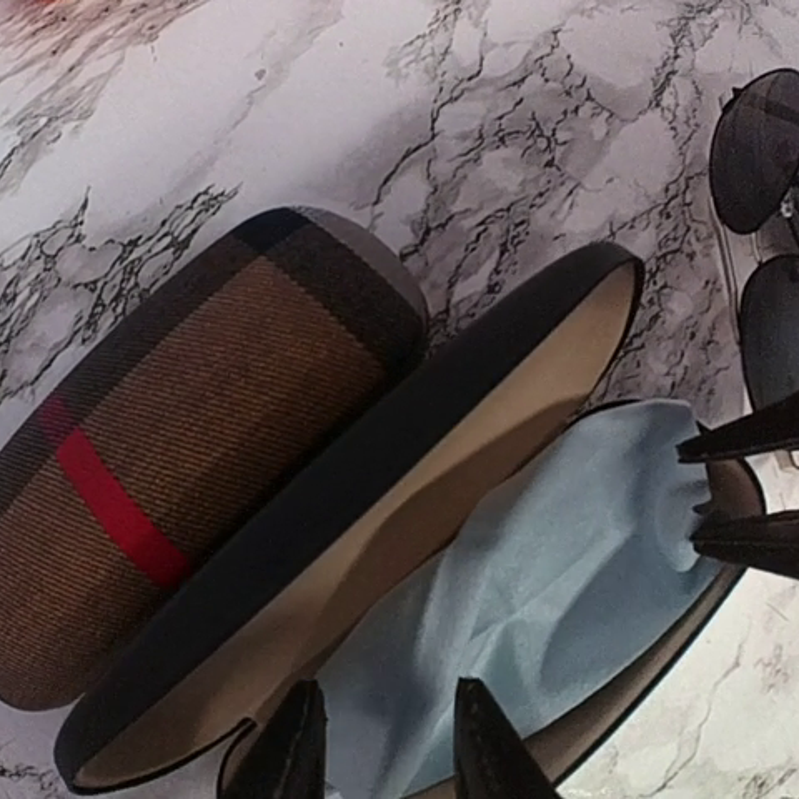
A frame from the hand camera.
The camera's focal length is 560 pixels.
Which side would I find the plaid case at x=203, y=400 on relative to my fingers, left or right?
left
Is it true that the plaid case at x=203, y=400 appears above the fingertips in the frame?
yes
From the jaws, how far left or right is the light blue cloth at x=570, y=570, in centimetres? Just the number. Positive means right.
4.1
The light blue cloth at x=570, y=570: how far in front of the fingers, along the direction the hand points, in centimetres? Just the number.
3.2
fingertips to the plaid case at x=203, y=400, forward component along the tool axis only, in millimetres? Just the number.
45
